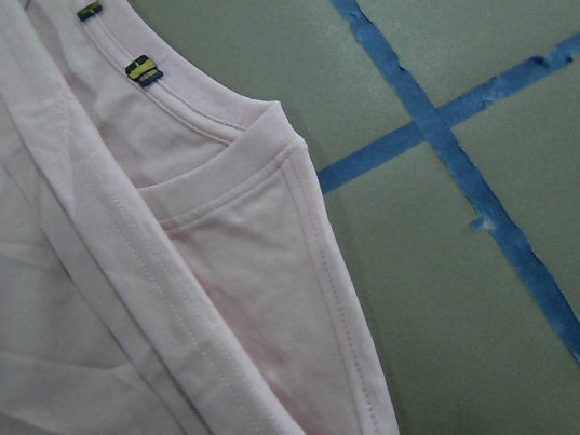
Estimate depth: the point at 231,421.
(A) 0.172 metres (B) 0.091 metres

(A)

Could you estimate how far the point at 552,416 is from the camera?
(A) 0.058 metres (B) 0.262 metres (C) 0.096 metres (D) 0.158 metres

(D)

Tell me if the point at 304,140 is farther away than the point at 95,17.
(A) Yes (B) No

(B)

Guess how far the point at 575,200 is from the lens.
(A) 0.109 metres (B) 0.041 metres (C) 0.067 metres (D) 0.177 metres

(D)

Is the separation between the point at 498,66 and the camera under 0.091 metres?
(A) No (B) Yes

(A)

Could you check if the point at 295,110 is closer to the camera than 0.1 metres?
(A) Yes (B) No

(B)

